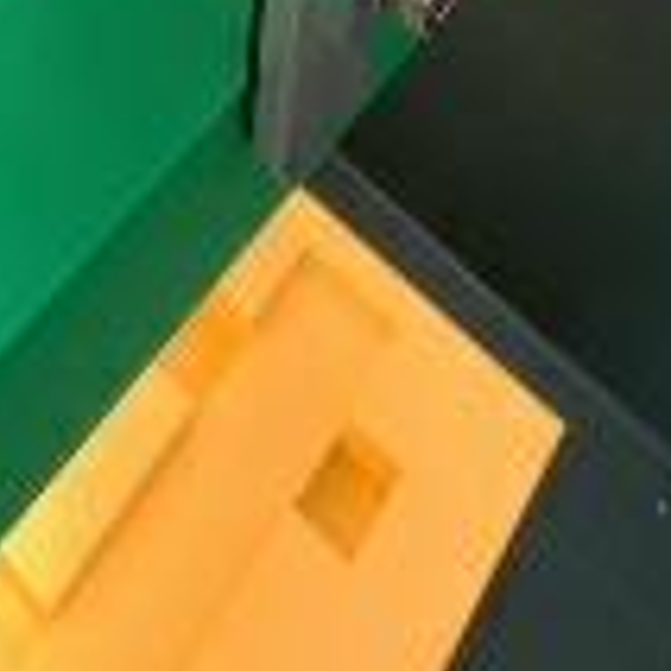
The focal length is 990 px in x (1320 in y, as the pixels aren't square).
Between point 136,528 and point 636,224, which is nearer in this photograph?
point 136,528

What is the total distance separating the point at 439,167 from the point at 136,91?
0.304m

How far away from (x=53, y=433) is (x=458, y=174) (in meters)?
0.305

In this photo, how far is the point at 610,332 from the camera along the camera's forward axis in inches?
16.46

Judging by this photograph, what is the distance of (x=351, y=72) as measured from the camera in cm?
14.6

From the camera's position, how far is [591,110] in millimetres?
379

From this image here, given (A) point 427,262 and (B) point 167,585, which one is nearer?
(B) point 167,585

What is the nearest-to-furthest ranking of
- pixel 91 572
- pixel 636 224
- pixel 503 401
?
pixel 91 572 → pixel 503 401 → pixel 636 224

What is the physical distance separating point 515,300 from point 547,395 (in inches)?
1.26

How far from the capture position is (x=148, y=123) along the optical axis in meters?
0.132

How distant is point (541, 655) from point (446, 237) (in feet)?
0.436

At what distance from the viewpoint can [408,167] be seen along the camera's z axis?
437 mm

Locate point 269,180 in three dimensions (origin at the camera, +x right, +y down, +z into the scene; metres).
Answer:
(-0.011, -0.019, 0.164)

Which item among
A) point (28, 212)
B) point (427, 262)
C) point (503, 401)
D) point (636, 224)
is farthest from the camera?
point (427, 262)

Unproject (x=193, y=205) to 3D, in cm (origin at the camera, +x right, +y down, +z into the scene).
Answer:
(-2.1, -1.4, 14.2)

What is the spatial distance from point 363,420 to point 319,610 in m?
0.053

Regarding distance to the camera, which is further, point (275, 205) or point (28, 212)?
point (275, 205)

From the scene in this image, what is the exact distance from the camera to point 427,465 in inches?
13.43

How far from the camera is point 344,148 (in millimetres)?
453

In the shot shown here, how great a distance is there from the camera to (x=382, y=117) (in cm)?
43.4

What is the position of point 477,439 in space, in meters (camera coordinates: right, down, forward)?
(0.046, 0.025, 0.349)

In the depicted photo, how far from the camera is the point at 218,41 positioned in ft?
0.462

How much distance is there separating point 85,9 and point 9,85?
15mm
